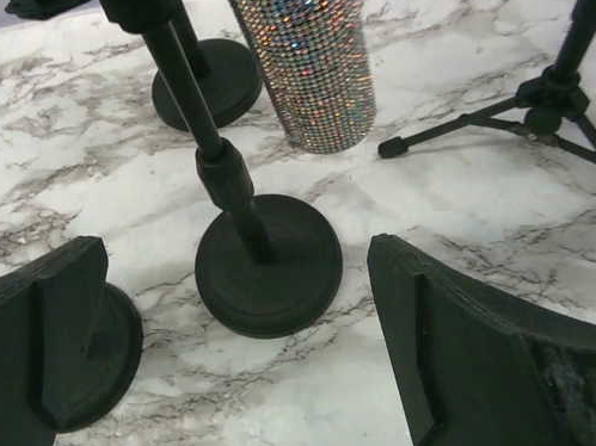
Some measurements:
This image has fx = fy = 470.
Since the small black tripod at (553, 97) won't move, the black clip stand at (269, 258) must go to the right in the image to meet it.
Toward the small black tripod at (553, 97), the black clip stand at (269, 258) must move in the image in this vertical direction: up.
